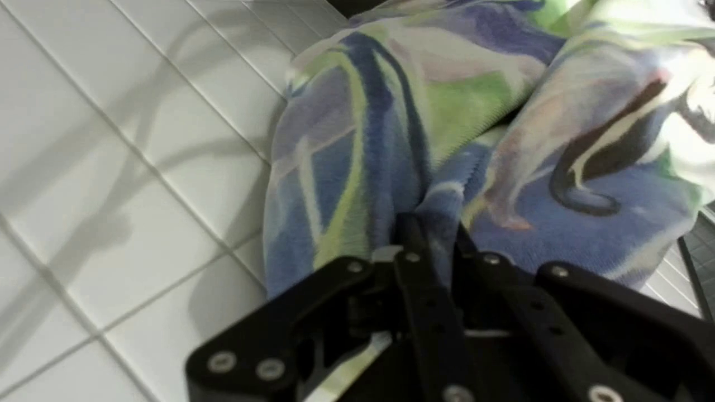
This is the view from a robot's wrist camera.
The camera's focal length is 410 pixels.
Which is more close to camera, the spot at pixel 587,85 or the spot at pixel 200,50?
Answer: The spot at pixel 587,85
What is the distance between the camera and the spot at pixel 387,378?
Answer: 0.083 m
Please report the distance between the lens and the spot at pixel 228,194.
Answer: 0.262 m
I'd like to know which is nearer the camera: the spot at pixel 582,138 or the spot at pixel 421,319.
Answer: The spot at pixel 421,319
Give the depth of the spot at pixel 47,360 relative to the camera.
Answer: 0.162 m
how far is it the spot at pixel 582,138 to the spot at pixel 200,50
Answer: 0.299 m
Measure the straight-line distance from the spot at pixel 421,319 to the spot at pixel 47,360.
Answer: 0.158 m
